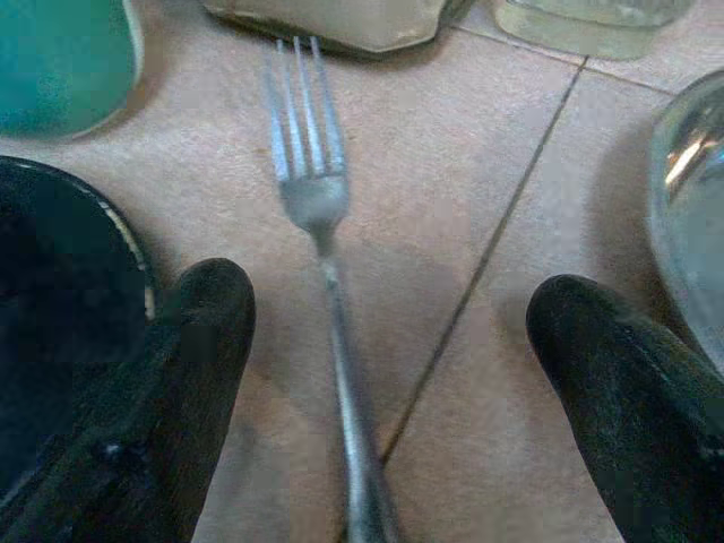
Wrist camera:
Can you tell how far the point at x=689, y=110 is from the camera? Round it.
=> about 0.13 meters
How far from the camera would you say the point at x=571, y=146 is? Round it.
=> about 0.16 meters
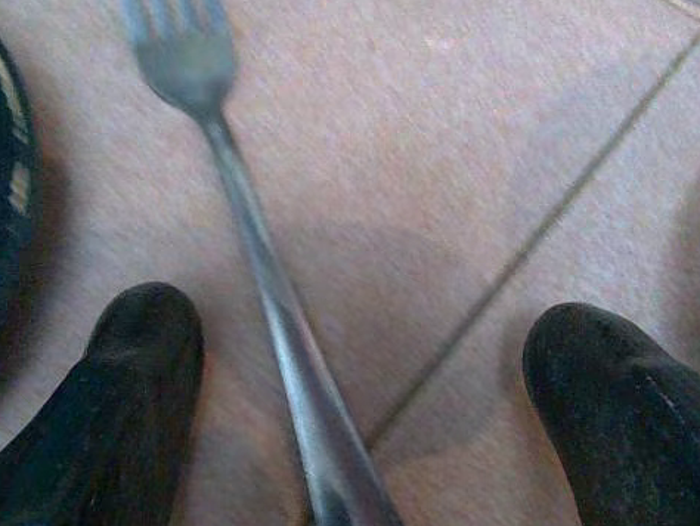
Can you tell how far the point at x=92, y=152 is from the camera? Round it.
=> about 0.13 meters
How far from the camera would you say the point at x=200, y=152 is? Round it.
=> about 0.13 meters
